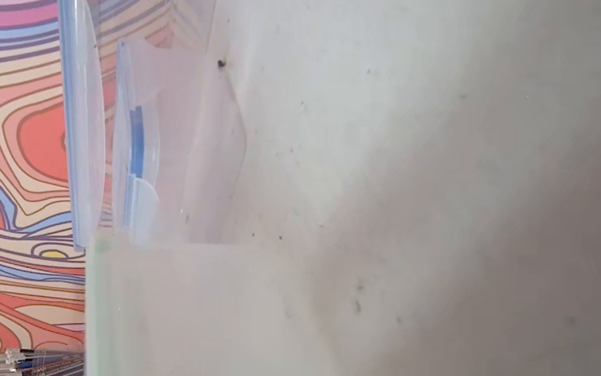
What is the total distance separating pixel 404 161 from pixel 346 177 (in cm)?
2.4

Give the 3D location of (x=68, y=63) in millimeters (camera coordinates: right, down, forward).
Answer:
(-131, -68, 240)

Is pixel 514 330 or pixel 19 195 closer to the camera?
pixel 514 330

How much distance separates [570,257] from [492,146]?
24 millimetres

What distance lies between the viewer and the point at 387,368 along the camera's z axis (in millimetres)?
121

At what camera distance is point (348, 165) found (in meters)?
0.14

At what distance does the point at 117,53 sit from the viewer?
9.84 inches

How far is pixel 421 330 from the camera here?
0.11 metres

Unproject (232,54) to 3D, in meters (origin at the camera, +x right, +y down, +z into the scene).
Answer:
(-0.037, -0.064, 0.244)

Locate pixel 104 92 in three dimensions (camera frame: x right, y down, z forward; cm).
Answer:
(-11.6, -5.5, 25.6)

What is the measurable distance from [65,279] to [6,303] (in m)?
0.11

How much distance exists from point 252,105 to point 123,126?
0.199ft

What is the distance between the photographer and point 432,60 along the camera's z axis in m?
0.12

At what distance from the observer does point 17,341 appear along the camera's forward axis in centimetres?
64.2

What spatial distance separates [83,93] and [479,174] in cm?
22.5

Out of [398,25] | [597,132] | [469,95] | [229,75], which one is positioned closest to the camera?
[597,132]

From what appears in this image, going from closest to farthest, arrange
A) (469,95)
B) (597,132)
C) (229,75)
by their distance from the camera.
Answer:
(597,132) < (469,95) < (229,75)

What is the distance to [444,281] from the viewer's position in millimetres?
108

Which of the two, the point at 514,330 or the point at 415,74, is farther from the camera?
the point at 415,74

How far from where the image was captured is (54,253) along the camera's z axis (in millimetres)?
546

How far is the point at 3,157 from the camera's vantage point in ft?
1.42

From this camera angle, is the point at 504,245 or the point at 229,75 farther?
the point at 229,75

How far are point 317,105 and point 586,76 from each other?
83mm
